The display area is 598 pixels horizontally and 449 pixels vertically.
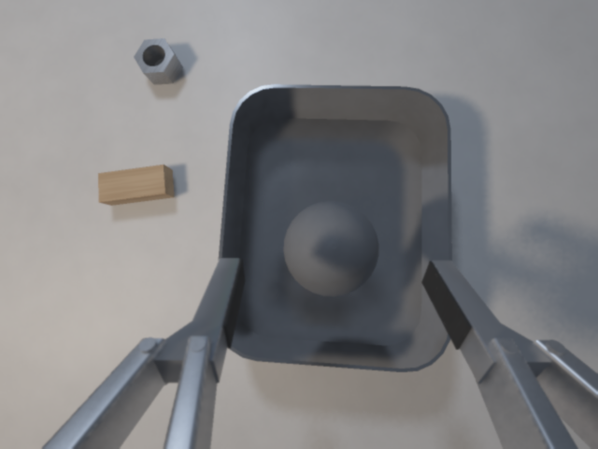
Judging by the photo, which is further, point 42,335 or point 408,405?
point 42,335

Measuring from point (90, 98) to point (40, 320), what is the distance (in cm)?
20.5

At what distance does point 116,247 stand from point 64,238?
0.164ft

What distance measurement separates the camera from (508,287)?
220 millimetres

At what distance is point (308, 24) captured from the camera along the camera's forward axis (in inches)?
10.09

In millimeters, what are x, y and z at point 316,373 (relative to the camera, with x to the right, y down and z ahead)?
(14, 120, 221)

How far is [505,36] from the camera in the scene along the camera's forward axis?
0.244 meters

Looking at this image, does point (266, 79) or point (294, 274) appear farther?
point (266, 79)

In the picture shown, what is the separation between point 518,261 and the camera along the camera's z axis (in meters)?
0.222

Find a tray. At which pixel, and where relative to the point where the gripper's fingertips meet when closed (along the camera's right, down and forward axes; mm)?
(364, 170), offset (40, -67, 110)

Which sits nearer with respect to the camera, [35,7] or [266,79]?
[266,79]

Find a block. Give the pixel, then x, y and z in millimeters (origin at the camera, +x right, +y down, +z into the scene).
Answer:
(135, 185), at (-138, -33, 231)

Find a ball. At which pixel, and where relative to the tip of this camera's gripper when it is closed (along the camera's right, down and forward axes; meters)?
(331,248), offset (0.003, -0.007, 0.037)

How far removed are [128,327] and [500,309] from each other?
0.307 metres

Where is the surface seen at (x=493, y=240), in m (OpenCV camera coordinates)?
(0.160, 0.013, 0.225)

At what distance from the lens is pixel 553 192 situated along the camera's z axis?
0.745 ft

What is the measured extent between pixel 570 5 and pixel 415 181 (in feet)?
0.705

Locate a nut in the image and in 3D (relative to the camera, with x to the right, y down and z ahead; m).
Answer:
[155,54], at (-0.133, -0.157, 0.254)

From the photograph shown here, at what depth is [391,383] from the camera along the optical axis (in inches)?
8.55

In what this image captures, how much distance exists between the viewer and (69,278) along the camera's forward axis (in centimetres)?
24.1

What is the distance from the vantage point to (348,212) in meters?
0.175
